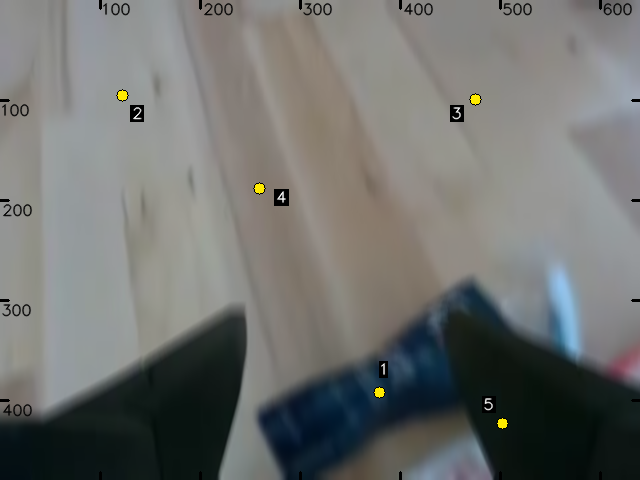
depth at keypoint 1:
14 cm
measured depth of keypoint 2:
25 cm
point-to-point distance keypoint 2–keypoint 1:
22 cm
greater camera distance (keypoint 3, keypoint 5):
Keypoint 3
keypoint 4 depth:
21 cm
